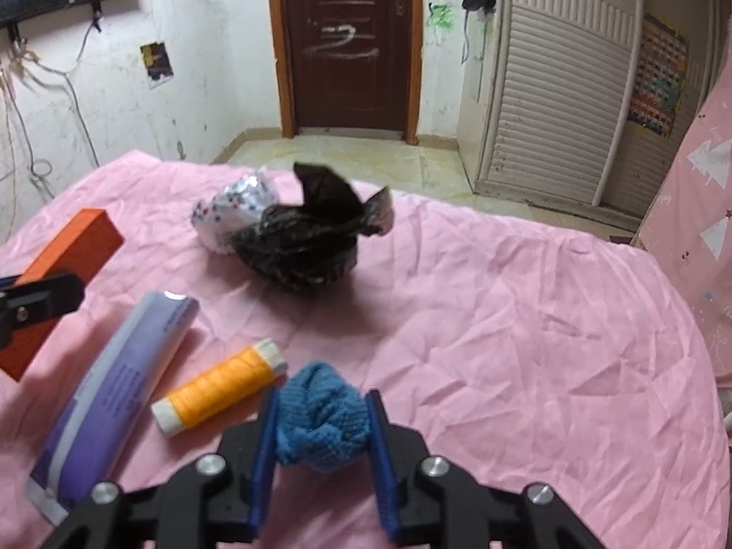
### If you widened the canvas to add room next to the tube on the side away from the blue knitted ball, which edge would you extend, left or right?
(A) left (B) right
A

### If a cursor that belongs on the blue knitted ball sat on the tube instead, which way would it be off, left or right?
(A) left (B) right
A

